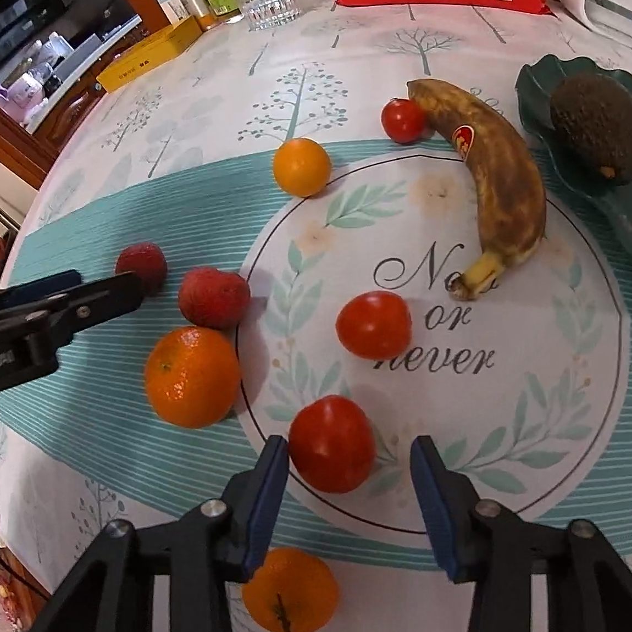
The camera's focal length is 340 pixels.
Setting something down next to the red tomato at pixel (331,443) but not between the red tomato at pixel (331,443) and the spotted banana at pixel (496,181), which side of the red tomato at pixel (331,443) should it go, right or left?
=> left
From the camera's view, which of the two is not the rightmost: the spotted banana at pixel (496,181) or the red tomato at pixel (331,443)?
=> the red tomato
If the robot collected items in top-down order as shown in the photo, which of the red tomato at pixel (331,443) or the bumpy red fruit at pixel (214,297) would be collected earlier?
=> the bumpy red fruit
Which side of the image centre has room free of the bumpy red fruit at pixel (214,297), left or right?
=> right
